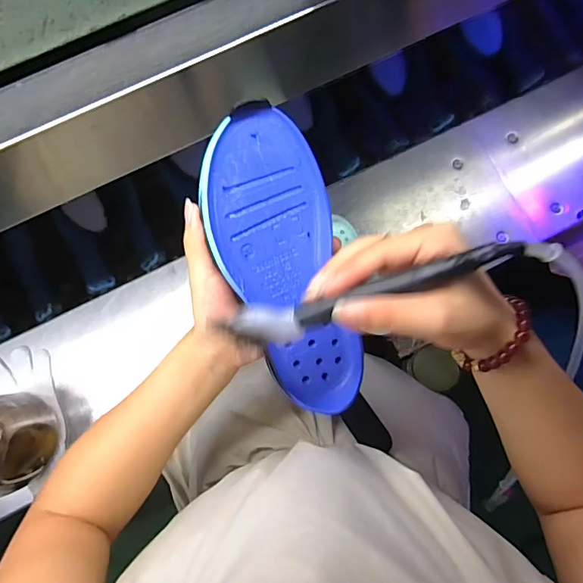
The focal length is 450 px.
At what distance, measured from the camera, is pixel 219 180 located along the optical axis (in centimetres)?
29.9

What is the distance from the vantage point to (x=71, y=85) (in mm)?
302

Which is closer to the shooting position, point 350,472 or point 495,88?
point 350,472

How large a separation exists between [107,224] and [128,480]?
0.493 metres

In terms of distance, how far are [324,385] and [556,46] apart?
83.1 cm

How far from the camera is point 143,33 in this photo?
30.8 centimetres

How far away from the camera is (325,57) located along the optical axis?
0.728 metres

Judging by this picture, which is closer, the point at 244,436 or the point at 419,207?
the point at 244,436

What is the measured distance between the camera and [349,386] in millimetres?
345

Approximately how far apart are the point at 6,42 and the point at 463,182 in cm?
63.4

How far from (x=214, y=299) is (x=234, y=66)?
0.488 meters

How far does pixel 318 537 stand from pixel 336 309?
0.380 feet

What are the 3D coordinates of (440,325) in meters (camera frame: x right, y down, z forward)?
(0.079, 0.018, 0.237)

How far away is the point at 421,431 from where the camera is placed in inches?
19.10

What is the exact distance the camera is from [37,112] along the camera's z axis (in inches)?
11.72

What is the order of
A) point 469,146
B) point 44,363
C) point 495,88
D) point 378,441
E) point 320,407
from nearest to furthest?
1. point 320,407
2. point 378,441
3. point 44,363
4. point 469,146
5. point 495,88

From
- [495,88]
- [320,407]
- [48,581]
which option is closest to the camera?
[48,581]

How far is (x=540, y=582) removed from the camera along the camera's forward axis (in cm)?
24.2

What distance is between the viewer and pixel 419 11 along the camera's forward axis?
2.448 feet

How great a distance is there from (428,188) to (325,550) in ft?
2.033

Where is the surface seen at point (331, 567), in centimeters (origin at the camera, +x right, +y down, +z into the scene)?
(1.8, 12.7, 20.6)

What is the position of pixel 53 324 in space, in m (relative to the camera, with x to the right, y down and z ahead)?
(-0.356, 0.049, 0.671)

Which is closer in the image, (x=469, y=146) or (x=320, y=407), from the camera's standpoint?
(x=320, y=407)
